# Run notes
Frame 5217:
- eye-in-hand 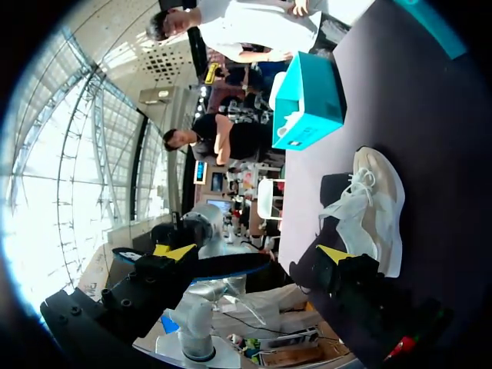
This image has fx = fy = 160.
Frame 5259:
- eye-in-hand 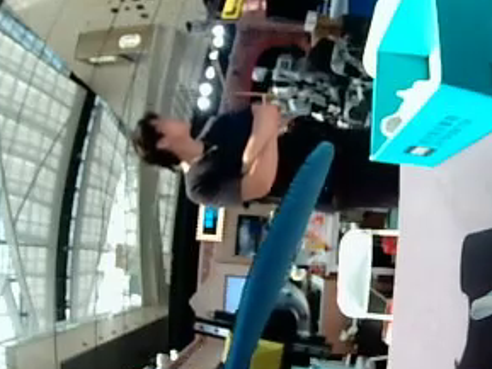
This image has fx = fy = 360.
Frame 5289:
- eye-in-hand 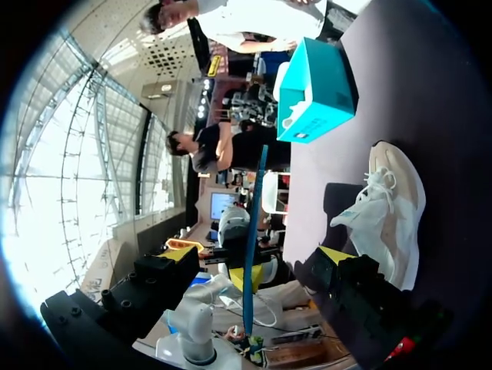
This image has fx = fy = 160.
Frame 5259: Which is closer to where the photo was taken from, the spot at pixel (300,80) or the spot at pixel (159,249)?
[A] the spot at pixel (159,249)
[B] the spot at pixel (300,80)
[B] the spot at pixel (300,80)
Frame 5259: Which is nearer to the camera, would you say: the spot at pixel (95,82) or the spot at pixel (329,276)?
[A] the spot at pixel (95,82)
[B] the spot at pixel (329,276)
[B] the spot at pixel (329,276)
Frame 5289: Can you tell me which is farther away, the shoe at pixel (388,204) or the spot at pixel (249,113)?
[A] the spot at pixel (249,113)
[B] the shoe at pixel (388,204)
[A] the spot at pixel (249,113)
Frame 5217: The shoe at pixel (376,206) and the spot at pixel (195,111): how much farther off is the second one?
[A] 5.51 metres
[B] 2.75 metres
[A] 5.51 metres
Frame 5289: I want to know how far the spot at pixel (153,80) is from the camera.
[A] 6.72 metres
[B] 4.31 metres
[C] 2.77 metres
[B] 4.31 metres
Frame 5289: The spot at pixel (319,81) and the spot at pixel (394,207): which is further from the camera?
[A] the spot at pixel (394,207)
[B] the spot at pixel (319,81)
[B] the spot at pixel (319,81)
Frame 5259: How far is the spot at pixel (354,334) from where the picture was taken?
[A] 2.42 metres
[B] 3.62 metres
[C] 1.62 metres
[A] 2.42 metres
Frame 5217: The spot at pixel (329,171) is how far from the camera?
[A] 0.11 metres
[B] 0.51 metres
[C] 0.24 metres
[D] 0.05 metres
[B] 0.51 metres
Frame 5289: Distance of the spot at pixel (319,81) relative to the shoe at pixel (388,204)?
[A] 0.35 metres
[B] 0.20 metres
[A] 0.35 metres
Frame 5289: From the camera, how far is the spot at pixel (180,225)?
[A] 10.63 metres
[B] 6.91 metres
[B] 6.91 metres
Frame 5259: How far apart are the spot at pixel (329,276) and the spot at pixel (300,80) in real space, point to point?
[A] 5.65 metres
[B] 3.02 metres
[B] 3.02 metres
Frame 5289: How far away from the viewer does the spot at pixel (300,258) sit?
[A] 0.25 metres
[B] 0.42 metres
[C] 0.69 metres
[C] 0.69 metres
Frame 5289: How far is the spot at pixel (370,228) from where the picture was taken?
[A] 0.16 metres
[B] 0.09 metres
[A] 0.16 metres
